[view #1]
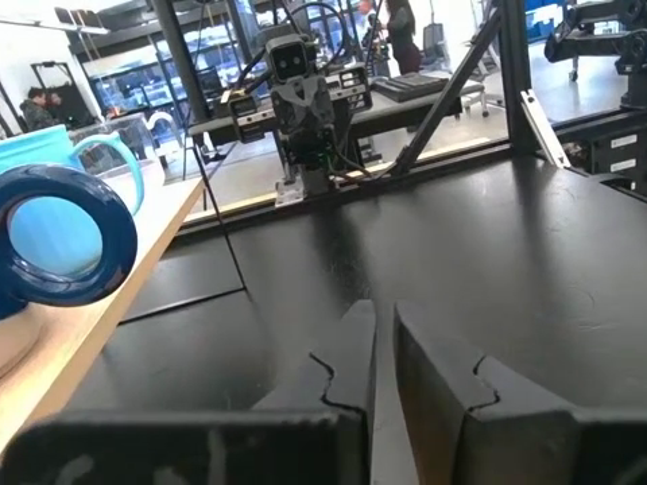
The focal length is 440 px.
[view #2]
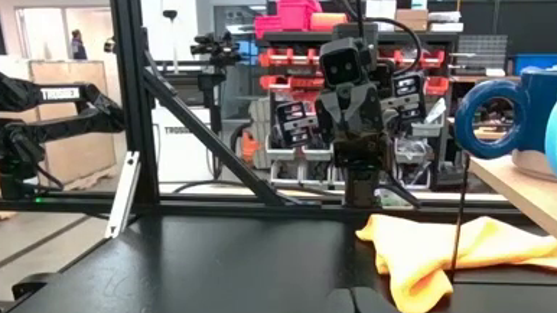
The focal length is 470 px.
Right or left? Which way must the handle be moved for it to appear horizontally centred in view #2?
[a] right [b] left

[b] left

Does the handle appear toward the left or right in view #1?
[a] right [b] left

[b] left

